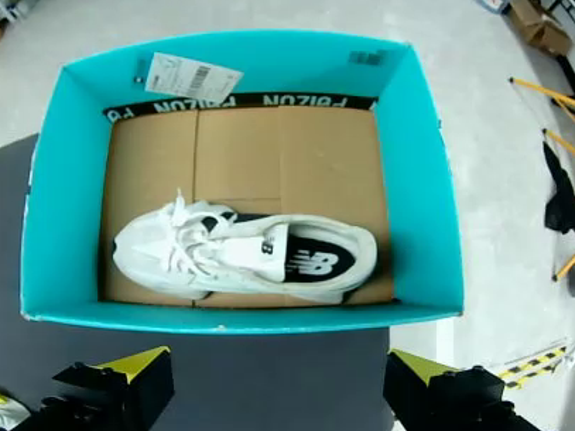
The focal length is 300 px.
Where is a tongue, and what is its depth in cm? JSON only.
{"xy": [260, 253], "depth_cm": 26.3}
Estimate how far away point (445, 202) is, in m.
0.238
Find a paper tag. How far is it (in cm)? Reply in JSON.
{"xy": [180, 77], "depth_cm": 30.5}
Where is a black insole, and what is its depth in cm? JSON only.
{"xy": [314, 260], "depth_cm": 32.1}
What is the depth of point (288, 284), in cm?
27.1
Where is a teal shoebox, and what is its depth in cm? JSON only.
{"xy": [286, 67], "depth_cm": 30.3}
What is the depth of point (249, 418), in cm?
34.5
